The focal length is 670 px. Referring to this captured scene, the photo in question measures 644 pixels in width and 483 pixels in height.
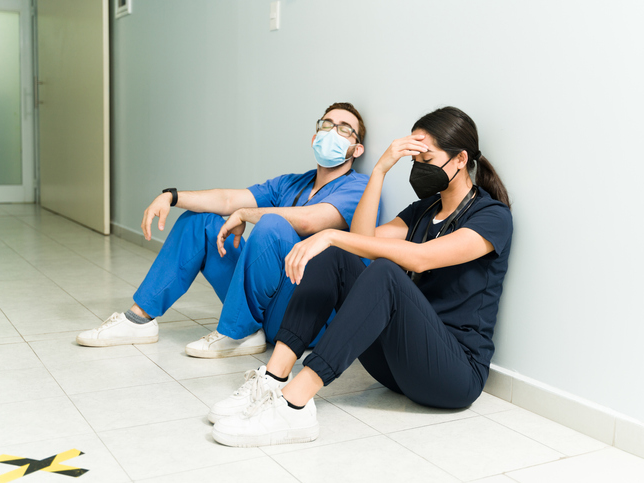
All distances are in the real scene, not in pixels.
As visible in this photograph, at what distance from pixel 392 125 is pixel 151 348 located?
121 centimetres

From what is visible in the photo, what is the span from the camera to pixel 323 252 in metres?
1.83

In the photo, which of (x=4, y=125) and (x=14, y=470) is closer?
(x=14, y=470)

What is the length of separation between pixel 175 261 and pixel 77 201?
12.8 feet

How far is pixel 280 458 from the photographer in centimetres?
159

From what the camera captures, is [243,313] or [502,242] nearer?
[502,242]

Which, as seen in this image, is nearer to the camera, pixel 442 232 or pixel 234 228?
pixel 442 232

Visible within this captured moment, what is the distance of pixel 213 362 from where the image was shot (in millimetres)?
2328

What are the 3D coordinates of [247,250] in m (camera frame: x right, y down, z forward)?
(-0.24, 0.03, 2.17)

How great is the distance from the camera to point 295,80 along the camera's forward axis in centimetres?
300

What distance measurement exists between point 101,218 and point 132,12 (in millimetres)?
1618

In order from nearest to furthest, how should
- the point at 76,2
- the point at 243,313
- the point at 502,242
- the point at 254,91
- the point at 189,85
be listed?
the point at 502,242 < the point at 243,313 < the point at 254,91 < the point at 189,85 < the point at 76,2

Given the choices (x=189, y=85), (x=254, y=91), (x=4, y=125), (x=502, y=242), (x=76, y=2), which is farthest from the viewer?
(x=4, y=125)

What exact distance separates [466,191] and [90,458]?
1230mm

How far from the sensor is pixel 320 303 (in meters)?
1.80

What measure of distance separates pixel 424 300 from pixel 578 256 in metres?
0.45

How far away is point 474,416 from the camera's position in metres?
1.89

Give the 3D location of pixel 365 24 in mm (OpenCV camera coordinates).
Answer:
(167, -831, 2552)

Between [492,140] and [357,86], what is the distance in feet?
2.52

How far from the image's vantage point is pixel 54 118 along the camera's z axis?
6564mm

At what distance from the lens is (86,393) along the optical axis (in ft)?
6.49

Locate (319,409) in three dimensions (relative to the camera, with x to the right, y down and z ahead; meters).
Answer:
(-0.01, 0.48, 1.91)

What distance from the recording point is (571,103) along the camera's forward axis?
5.80 feet
